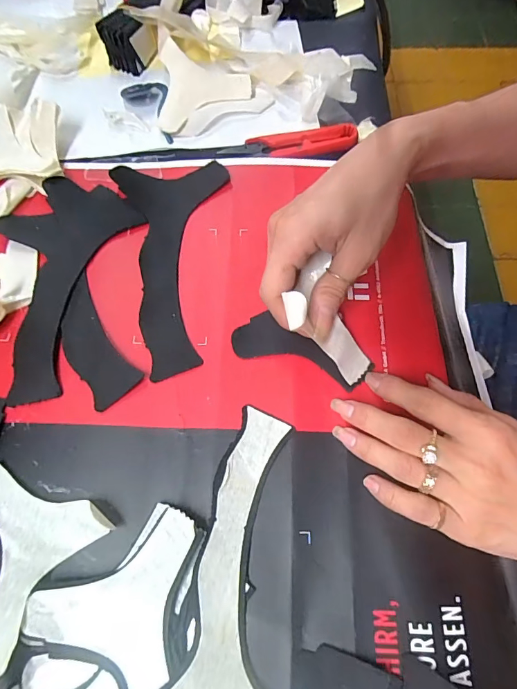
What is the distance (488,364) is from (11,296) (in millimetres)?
411

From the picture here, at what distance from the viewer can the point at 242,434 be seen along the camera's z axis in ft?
0.835

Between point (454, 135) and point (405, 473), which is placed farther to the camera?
point (454, 135)

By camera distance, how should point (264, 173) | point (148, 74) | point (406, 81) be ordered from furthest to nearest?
point (406, 81), point (148, 74), point (264, 173)

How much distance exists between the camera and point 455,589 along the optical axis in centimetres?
22.1

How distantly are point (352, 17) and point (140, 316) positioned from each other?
0.410 metres

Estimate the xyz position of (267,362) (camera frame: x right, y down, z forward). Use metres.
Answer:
(0.006, 0.012, 0.274)

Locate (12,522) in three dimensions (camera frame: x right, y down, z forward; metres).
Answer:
(-0.144, 0.104, 0.233)

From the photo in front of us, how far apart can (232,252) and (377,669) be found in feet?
0.914

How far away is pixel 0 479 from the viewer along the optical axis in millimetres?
242

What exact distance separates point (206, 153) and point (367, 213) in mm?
185

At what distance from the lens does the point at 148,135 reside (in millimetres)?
366

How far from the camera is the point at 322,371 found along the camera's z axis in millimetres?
271

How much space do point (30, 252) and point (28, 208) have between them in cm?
4.7

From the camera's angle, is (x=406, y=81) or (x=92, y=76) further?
(x=406, y=81)

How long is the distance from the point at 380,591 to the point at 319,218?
8.38 inches

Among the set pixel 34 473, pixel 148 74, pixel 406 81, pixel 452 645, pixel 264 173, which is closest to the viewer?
pixel 452 645

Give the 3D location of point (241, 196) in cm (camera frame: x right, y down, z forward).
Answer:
(-1.4, -12.3, 33.2)

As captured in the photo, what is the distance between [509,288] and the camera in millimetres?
1240

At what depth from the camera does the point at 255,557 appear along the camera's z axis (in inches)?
8.92

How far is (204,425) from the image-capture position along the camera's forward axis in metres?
0.260

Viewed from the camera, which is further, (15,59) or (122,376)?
(15,59)

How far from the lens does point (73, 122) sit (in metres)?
0.366
